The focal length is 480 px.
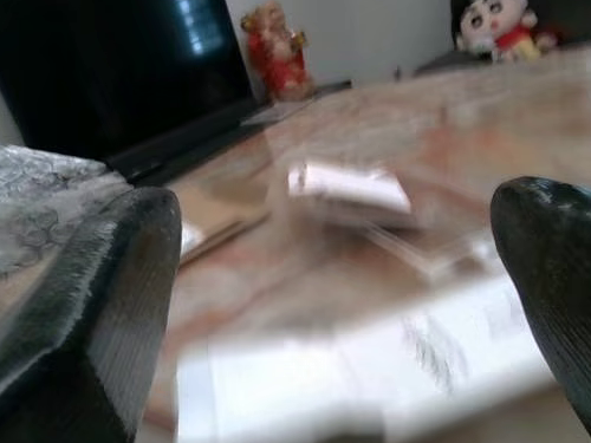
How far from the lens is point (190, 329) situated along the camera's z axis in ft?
1.045

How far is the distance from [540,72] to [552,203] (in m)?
0.878

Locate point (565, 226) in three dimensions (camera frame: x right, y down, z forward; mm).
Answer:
(42, 1, 76)

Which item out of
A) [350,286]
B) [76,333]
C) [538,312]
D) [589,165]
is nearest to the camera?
[76,333]

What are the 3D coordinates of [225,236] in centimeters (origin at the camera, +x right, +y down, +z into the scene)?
(-6.5, 1.5, 44.1)

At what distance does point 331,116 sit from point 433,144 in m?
0.286

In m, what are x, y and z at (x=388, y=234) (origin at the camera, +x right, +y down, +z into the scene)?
(0.070, 0.010, 0.362)

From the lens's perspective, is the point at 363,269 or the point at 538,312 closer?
the point at 538,312

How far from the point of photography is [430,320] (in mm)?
222

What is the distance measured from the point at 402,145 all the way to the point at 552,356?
19.89 inches

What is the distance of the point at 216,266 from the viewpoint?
0.392 meters

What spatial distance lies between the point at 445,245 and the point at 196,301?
0.181 metres

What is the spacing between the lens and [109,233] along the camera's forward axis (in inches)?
2.83

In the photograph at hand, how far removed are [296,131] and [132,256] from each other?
0.703 metres

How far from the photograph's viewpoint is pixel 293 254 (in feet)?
1.230

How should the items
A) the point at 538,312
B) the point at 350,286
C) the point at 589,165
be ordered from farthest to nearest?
the point at 589,165 > the point at 350,286 > the point at 538,312

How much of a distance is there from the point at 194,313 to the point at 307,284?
0.083 m

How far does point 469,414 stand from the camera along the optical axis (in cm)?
16.6

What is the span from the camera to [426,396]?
17.7cm

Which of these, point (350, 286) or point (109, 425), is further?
point (350, 286)

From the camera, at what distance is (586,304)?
0.072 metres

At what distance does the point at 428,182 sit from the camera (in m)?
0.439

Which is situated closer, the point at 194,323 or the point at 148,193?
the point at 148,193
